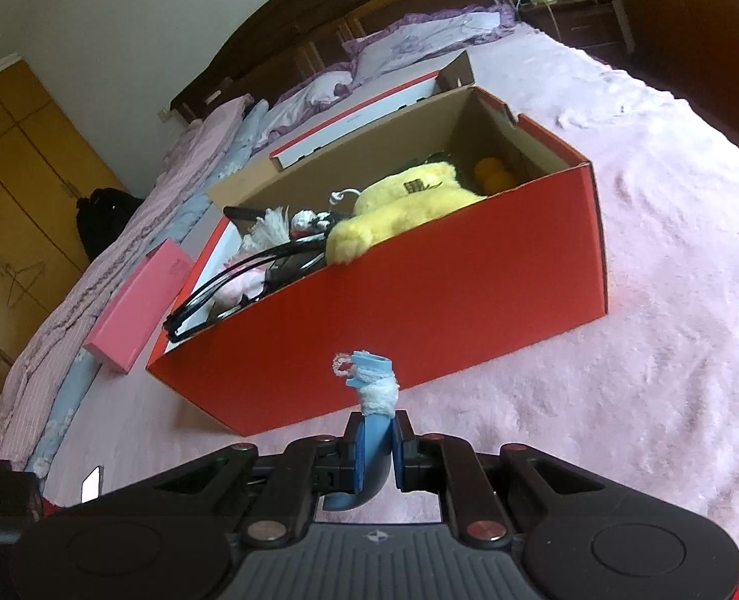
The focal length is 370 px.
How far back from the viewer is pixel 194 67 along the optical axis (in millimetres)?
1785

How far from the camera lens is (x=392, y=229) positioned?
19.8 cm

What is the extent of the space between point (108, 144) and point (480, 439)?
10.414ft

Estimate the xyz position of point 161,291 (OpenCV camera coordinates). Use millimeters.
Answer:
(-425, -24, 684)

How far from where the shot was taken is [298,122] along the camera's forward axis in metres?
1.466

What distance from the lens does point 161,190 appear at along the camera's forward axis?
1.295m

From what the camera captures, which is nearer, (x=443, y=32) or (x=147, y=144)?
(x=443, y=32)

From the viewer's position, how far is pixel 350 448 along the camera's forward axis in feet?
0.338

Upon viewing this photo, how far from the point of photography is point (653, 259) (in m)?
0.226

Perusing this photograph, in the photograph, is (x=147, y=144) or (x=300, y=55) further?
(x=147, y=144)

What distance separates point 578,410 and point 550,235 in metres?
0.105

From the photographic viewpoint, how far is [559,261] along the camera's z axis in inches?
7.73

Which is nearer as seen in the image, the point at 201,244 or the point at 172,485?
the point at 172,485

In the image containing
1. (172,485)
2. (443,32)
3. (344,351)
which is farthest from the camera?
(443,32)

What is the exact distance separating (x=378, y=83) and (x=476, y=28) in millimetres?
486

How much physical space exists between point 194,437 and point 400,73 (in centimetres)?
138.6

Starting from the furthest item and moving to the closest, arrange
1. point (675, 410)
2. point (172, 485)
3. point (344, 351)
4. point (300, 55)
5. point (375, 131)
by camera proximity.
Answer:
point (300, 55)
point (375, 131)
point (344, 351)
point (675, 410)
point (172, 485)

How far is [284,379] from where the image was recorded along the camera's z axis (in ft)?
0.867

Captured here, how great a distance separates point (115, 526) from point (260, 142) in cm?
175.0

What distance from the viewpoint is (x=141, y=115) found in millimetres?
2035

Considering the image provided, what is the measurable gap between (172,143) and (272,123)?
114.7 cm

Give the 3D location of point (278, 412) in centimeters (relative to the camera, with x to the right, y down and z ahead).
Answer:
(-7.6, 9.2, 29.3)

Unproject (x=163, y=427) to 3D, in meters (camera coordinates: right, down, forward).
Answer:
(-0.268, 0.158, 0.410)
